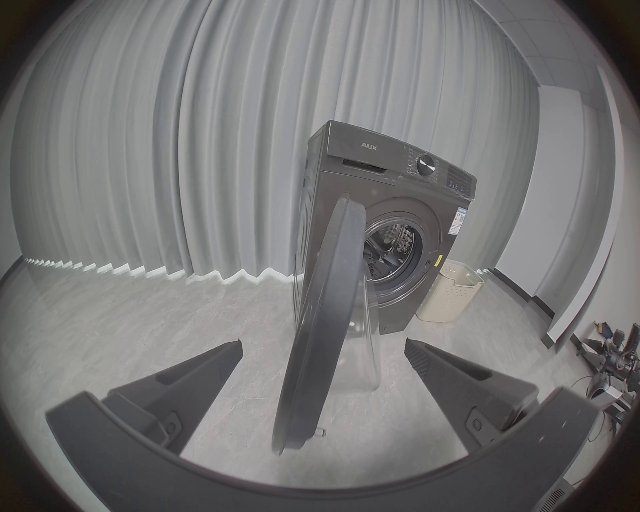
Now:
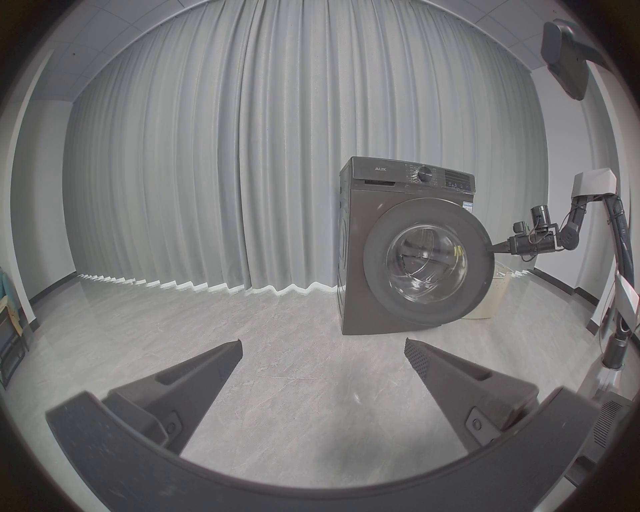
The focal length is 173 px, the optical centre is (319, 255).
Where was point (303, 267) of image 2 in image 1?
[253, 251]
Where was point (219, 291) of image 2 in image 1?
[158, 277]
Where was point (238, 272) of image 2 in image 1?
[177, 255]
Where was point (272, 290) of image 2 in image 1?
[218, 277]
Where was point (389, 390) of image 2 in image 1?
[347, 410]
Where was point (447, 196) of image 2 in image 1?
[443, 198]
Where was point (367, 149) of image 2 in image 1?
[348, 121]
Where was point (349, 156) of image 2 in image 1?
[325, 120]
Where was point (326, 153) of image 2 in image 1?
[294, 112]
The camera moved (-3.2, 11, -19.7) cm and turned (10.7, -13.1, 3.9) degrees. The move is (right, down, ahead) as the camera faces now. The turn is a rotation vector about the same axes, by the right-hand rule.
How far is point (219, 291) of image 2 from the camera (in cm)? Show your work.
In image 1: (158, 277)
Lens distortion: too large to triangulate
Depth ≈ 127.4 cm
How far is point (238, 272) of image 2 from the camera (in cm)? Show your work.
In image 1: (177, 255)
Lens distortion: too large to triangulate
Depth ≈ 127.2 cm
